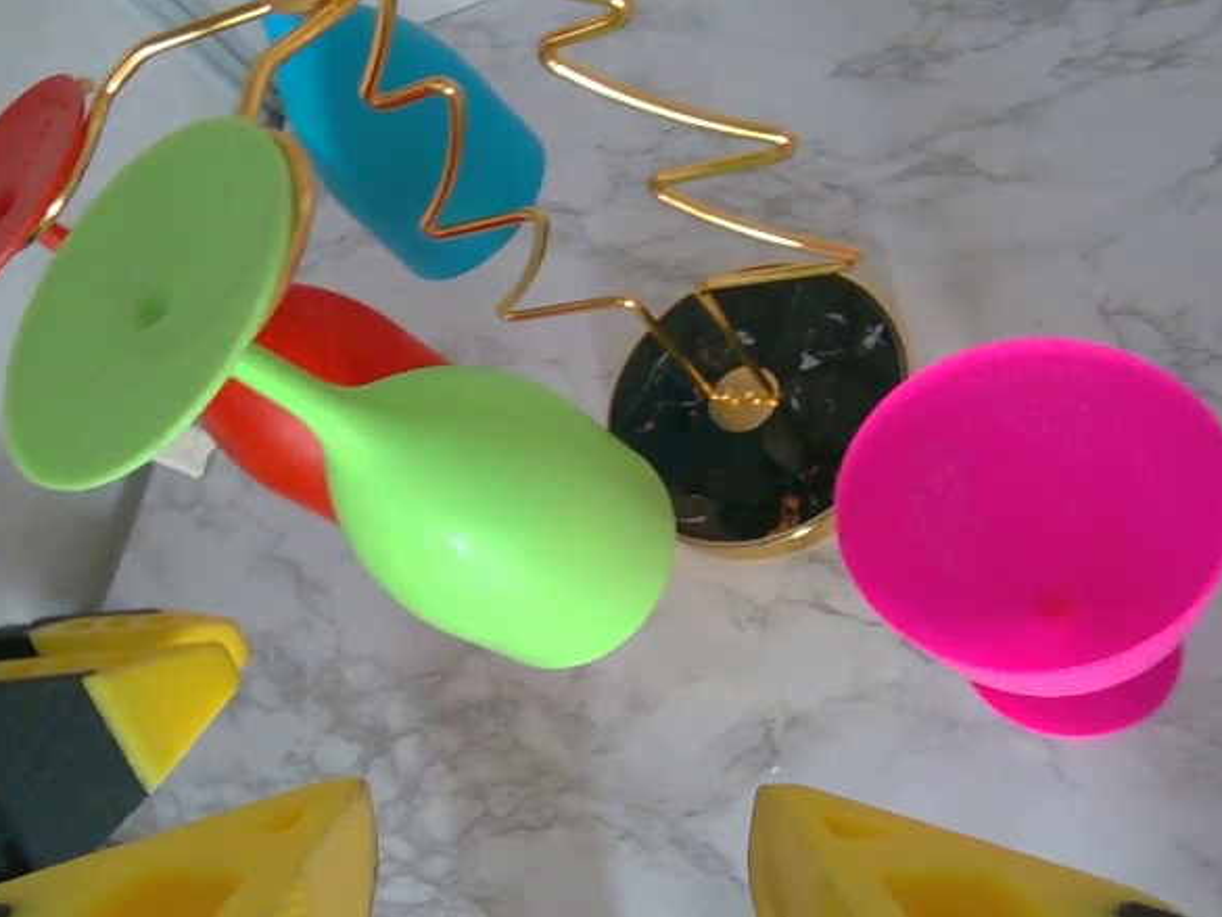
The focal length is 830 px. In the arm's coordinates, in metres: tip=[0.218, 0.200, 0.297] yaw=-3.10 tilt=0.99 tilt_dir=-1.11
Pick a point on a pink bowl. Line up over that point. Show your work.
Pink bowl: at (1032, 489)
Where the gripper would land: (953, 871)
Offset right in the image ≈ 0.055 m
Offset up in the image ≈ 0.081 m
Image right, in the arm's axes = (cos(yaw), sin(yaw)) = (cos(-3.10), sin(-3.10)) = (-0.999, -0.042)
Image up, in the arm's axes = (-sin(yaw), cos(yaw)) = (0.042, -0.999)
Move = offset right · image right + offset up · image up = 0.055 · (-0.999, -0.042) + 0.081 · (0.042, -0.999) = (-0.052, -0.083) m
Target = tip + move = (0.218, 0.200) + (-0.052, -0.083) = (0.166, 0.117) m
Distance to move = √((-0.052)² + (-0.083)²) = 0.098 m
Lined up already (within 0.02 m)? 0.098 ≥ 0.02, so no
